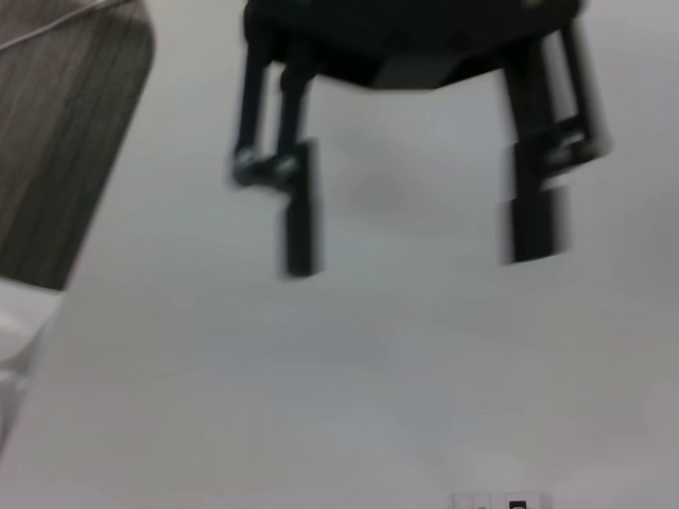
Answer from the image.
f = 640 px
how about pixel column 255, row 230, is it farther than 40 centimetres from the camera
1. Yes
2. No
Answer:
2. No
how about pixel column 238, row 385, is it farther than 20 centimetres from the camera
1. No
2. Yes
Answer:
2. Yes
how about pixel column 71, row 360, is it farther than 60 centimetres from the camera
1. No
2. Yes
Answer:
1. No
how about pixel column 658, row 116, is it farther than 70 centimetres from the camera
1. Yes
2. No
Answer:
2. No
